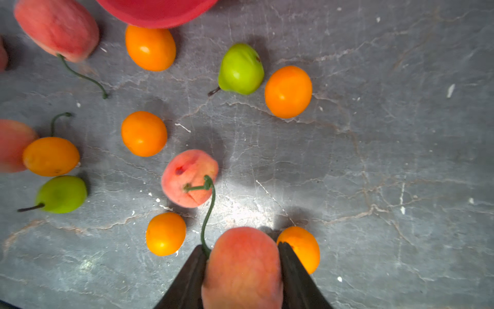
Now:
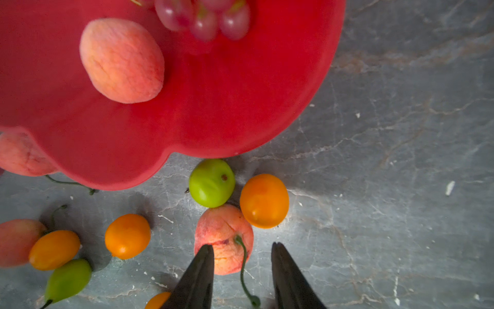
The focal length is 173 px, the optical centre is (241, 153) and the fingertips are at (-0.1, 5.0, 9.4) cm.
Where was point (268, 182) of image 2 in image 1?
[295, 71]
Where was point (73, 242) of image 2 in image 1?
[72, 153]
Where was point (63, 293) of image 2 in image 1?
[56, 202]
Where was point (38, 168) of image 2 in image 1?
[62, 38]
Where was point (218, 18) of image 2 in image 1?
out of view
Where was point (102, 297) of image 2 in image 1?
[92, 229]
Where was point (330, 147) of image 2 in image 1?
[352, 50]
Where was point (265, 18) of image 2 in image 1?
out of view
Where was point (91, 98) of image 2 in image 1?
out of view
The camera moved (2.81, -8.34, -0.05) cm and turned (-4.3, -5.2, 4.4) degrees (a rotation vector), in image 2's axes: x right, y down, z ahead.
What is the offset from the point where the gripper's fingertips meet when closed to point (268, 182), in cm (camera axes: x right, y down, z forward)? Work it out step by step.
In image 1: (295, 71)
Lens distortion: small
Without the rotation = (295, 71) rotated by (4.3, 5.2, -4.4) degrees = (308, 47)
Parallax in y = 47 - 182 = -135 px
Pixels from centre = 47 - 153 = -106 px
Depth = (focal length * move down - pixels from centre * move ahead) / parallax = (173 * (-8.34) - (-106) * (-0.05)) / (-135) = (-1442.82 - 5.3) / (-135) = -1448.12 / (-135) = 10.7 cm
Right of the camera = (x - centre x) * depth / focal length = (268 - 241) * 10.7 / 173 = 1.7 cm
Down from the camera = (y - centre y) * depth / focal length = (182 - 153) * 10.7 / 173 = 1.8 cm
Offset = (right, down, depth) - fingertips = (1.7, 1.8, 10.7) - (-0.1, 5.0, 9.4) = (1.8, -3.2, 1.3) cm
If I closed now, would that point be between the fingertips? no
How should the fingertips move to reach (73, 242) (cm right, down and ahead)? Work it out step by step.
In image 1: (72, 153)
Lens distortion: small
Without the rotation = (72, 153) rotated by (4.3, 5.2, -4.4) degrees = (100, 152)
Parallax in y = 152 - 242 = -90 px
Pixels from centre = 152 - 153 = -1 px
Depth = (focal length * move down - pixels from centre * move ahead) / parallax = (173 * (-8.34) - (-1) * (-0.05)) / (-90) = (-1442.82 - 0.05) / (-90) = -1442.87 / (-90) = 16.0 cm
Right of the camera ~ -15.6 cm
Down from the camera ~ 7.7 cm
Offset = (right, down, depth) - fingertips = (-15.6, 7.7, 16.0) - (-0.1, 5.0, 9.4) = (-15.5, 2.7, 6.6) cm
If I closed now, would that point be between the fingertips? no
